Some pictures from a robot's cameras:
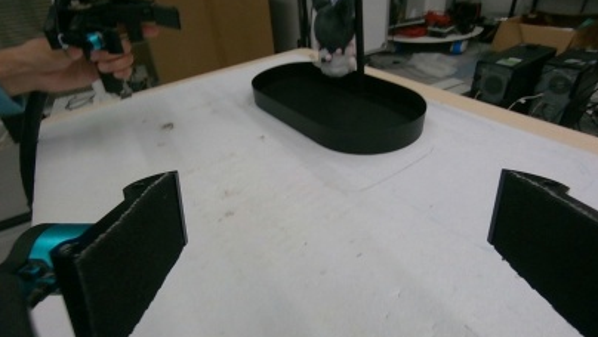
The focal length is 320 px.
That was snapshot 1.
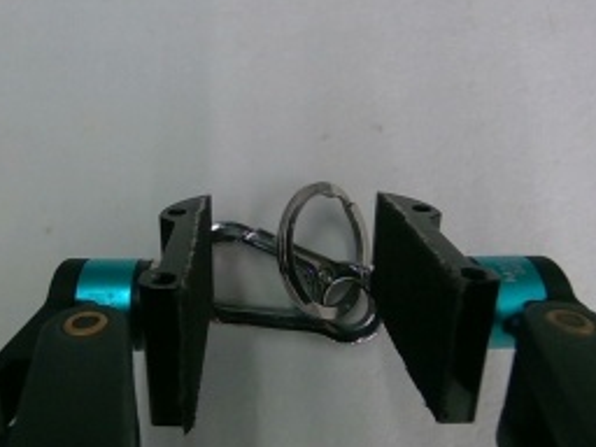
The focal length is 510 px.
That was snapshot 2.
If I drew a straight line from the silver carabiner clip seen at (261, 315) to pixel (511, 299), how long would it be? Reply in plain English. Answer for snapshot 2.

The actual distance between the silver carabiner clip seen at (261, 315) and pixel (511, 299) is close to 6 centimetres.

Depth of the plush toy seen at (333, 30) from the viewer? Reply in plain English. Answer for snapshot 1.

Seen from the camera, the plush toy seen at (333, 30) lies at a depth of 44 centimetres.

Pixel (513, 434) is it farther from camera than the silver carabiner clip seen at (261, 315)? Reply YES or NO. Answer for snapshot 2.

NO

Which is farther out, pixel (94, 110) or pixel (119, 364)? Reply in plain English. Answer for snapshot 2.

When pixel (94, 110) and pixel (119, 364) are compared by camera distance, the farther is pixel (94, 110).

